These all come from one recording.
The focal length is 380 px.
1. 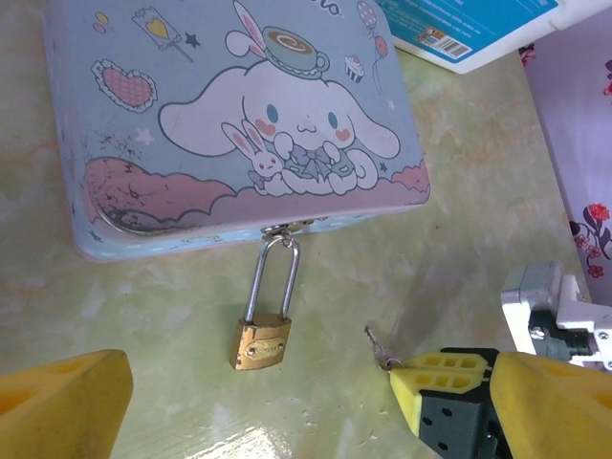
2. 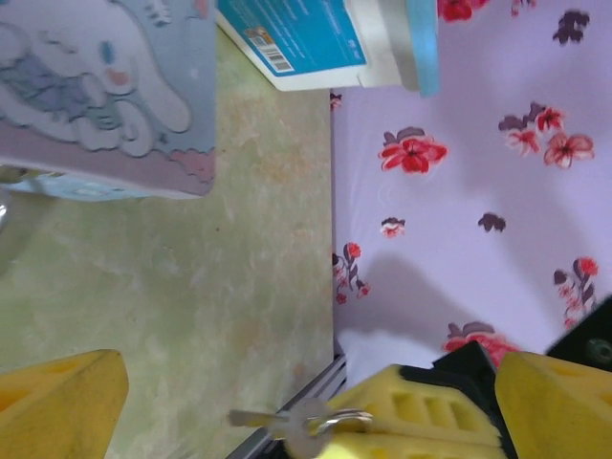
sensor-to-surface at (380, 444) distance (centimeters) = 10
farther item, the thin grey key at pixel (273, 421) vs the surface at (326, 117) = surface at (326, 117)
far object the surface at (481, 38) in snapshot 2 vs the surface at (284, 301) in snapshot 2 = surface at (481, 38) in snapshot 2
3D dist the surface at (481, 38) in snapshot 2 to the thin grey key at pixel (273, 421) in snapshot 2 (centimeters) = 74
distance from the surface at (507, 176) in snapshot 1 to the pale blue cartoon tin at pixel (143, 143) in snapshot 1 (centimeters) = 46
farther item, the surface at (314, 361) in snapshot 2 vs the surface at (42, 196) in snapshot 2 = surface at (314, 361) in snapshot 2
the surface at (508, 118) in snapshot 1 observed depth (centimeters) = 51
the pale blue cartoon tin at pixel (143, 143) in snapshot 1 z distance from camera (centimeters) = 12
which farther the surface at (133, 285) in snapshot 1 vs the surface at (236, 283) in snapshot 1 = surface at (236, 283) in snapshot 1
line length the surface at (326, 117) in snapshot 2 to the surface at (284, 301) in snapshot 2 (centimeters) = 34
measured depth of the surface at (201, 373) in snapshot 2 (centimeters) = 30
